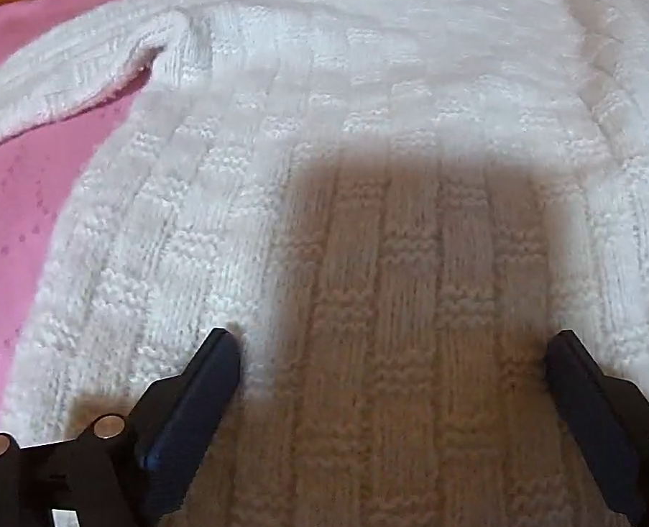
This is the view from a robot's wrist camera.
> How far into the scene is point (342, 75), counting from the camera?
18.8 centimeters.
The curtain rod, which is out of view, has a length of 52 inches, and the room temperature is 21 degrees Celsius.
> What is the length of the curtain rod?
The length of the curtain rod is 52 inches.
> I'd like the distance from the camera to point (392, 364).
11.7 centimeters.
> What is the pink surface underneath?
The pink surface is underneath the white knitted garment.
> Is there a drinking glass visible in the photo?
No, there is no drinking glass visible in the photo.
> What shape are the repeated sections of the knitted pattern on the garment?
The repeated sections of the knitted pattern are roughly rectangular.
